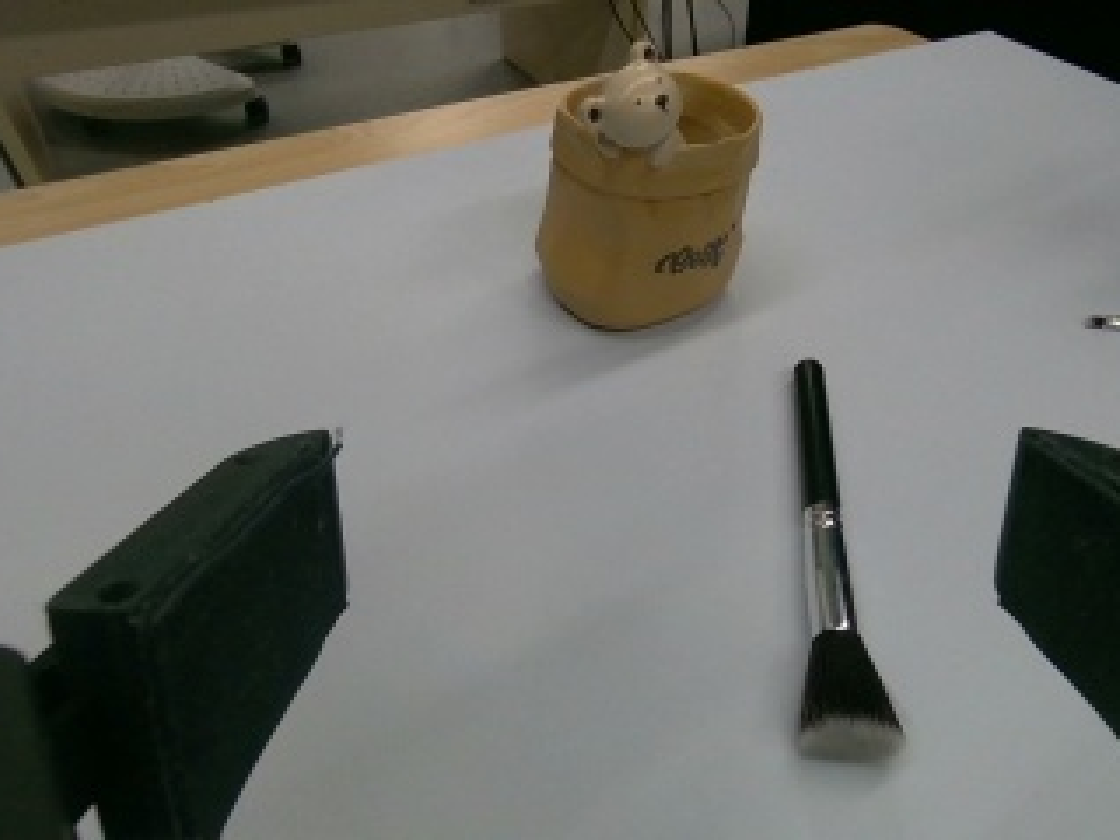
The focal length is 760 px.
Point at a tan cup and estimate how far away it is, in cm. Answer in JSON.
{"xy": [649, 190], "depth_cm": 26.5}
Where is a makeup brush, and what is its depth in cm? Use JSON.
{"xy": [820, 561], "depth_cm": 22.5}
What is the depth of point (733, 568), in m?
0.231
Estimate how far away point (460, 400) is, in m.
0.277
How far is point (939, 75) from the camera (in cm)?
53.8
